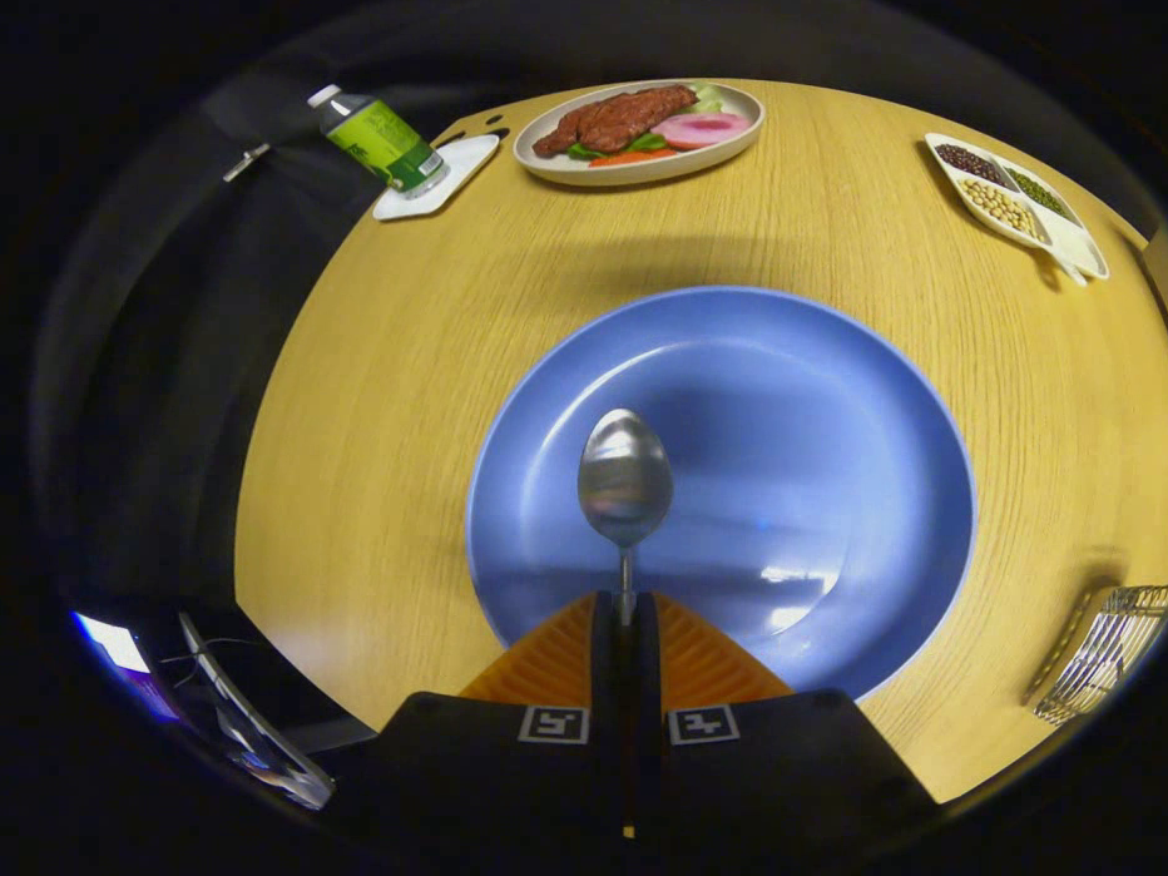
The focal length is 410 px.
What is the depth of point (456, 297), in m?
0.255
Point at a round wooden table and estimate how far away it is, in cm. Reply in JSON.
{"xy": [382, 412], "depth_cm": 24.6}
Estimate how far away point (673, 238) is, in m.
0.220
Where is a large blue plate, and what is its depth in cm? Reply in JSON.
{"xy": [884, 474], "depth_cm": 15.2}
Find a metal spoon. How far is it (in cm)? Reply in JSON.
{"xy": [624, 478], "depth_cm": 15.5}
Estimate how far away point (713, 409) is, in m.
0.179
